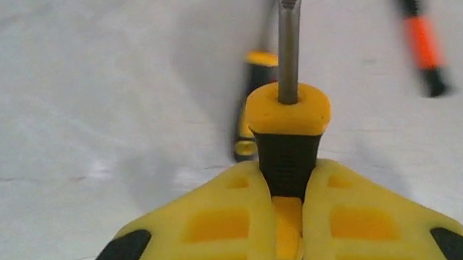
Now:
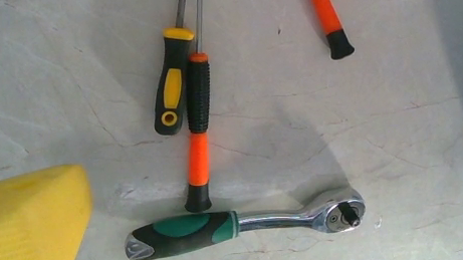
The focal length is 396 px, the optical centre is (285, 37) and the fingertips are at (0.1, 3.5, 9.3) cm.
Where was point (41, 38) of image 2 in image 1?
[126, 53]
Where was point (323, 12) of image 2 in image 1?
[422, 45]
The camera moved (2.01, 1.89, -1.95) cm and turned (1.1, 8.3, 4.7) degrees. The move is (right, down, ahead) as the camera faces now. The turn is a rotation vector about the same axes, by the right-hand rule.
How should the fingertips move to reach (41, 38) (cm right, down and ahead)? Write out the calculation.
Match in image 1: (126, 53)
Lens distortion: small
With the camera's turn undone = (126, 53) rotated by (-1.1, -8.3, -4.7) degrees = (57, 78)
Shift in y = 78 - 38 = 40 px
Pixels from centre = 78 - 37 = 41 px
Depth = (focal length × move down - pixels from centre × move ahead) / shift = (396 × 1.89 - 41 × (-1.95)) / 40 = (748.44 - (-79.95)) / 40 = 828.39 / 40 = 20.7 cm
Right of the camera ≈ -12.9 cm
Down from the camera ≈ 0.1 cm
Offset = (right, down, depth) - fingertips = (-12.9, 0.1, 20.7) - (0.1, 3.5, 9.3) = (-13.0, -3.4, 11.4) cm
If I closed now, would that point be between the fingertips? no
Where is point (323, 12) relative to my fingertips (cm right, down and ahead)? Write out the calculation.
Match in image 1: (422, 45)
Lens distortion: small
With the camera's turn undone = (422, 45) rotated by (-1.1, -8.3, -4.7) degrees = (361, 44)
Shift in x = 361 - 323 = 38 px
Pixels from centre = 361 - 285 = 76 px
Depth = (focal length × move right - pixels from centre × move ahead) / shift = (396 × 2.01 - 76 × (-1.95)) / 38 = (795.96 - (-148.2)) / 38 = 944.16 / 38 = 24.8 cm
Right of the camera = (x - centre x) × depth / focal length = (323 - 285) × 24.8 / 396 = 2.4 cm
Down from the camera = (y - centre y) × depth / focal length = (12 - 37) × 24.8 / 396 = -1.6 cm
Offset = (right, down, depth) - fingertips = (2.4, -1.6, 24.8) - (0.1, 3.5, 9.3) = (2.3, -5.1, 15.5) cm
If I closed now, would that point be between the fingertips? no
